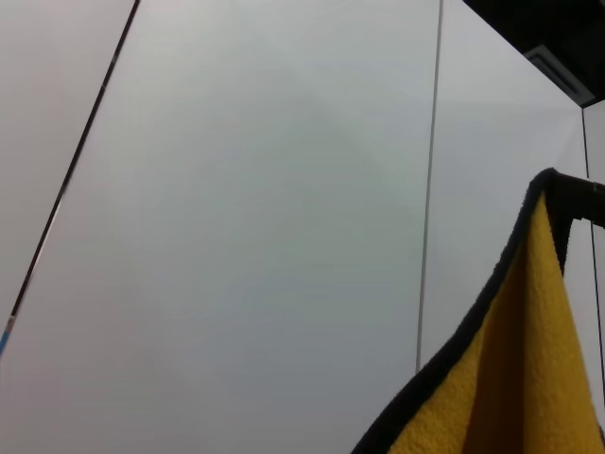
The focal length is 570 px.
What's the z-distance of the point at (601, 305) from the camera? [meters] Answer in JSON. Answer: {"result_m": 0.908}
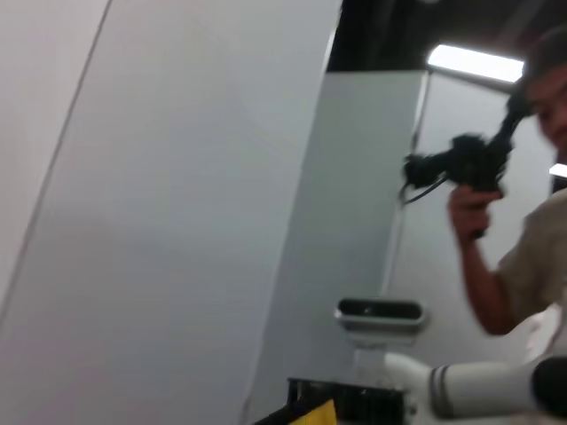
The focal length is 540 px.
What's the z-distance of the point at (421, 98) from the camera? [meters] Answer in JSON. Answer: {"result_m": 1.399}
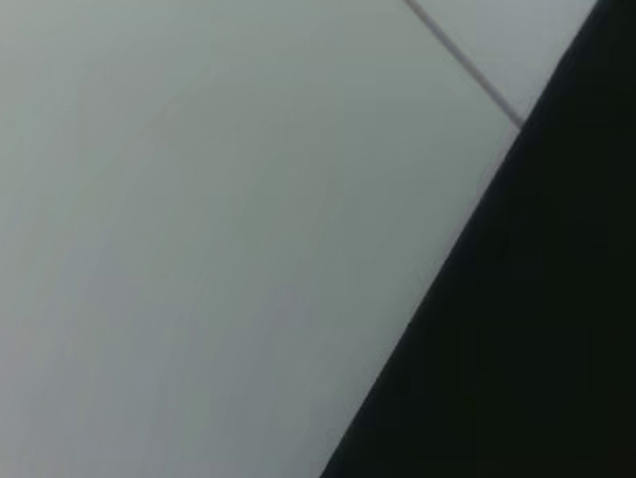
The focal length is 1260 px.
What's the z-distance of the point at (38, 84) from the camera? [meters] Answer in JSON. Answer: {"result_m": 0.408}
